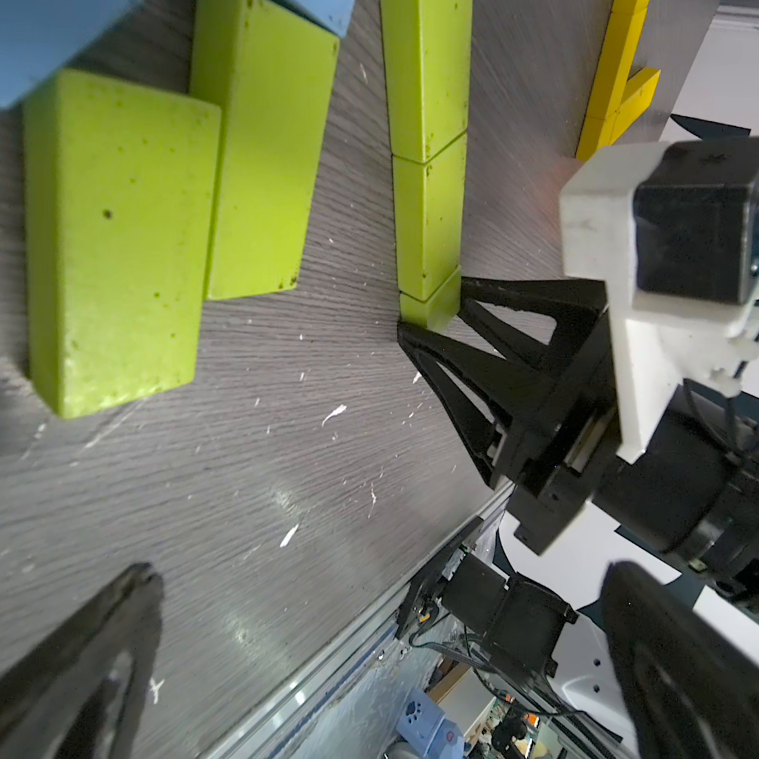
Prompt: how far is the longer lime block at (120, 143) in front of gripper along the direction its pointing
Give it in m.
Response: 0.024 m ahead.

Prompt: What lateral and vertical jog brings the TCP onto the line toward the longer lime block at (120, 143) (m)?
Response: Translate 0.045 m left and 0.079 m up.

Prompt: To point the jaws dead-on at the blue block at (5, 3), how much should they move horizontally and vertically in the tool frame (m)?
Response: Shift 0.050 m left and 0.097 m up.

